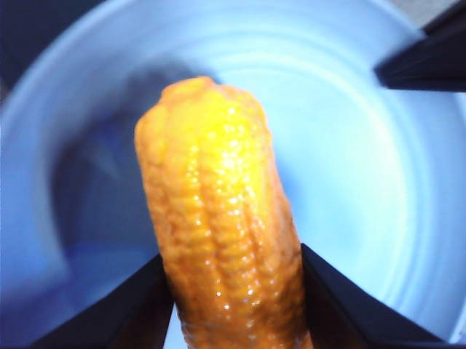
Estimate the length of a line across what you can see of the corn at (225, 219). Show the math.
Real size ≈ 4.2 cm
Edge pixels: (157, 238), (288, 203)
Apparent size = √((288 - 157)² + (238 - 203)²) = 136 px
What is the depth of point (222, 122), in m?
0.091
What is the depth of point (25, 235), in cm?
14.1
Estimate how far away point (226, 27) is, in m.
0.141
